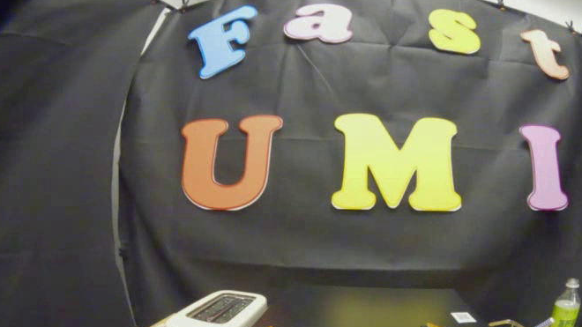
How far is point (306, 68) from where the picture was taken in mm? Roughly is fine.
877 mm
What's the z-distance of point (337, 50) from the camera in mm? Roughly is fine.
879 mm
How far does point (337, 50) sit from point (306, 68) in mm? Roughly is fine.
124 mm
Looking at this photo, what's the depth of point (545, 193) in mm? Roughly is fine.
574 mm
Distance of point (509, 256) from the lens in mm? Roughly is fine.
552 mm
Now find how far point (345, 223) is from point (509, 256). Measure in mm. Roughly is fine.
455 mm
